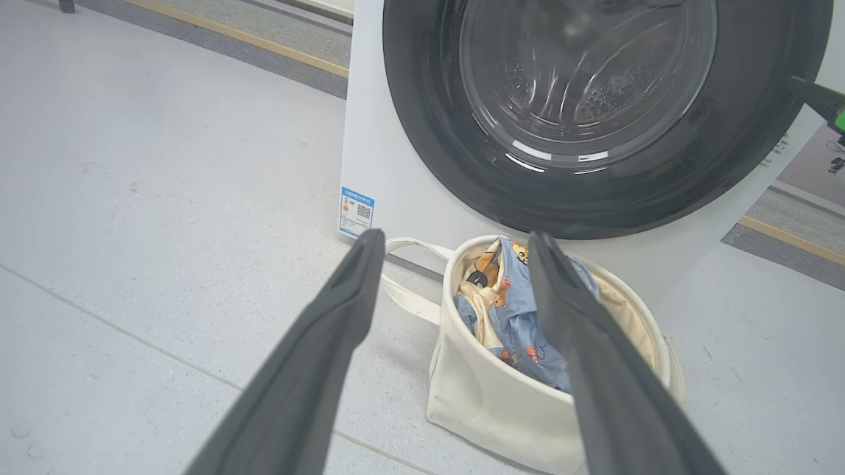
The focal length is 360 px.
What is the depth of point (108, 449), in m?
0.408
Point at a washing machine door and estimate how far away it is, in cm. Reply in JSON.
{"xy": [763, 56], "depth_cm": 35.0}
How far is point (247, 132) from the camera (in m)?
1.000
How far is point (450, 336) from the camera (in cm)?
42.4
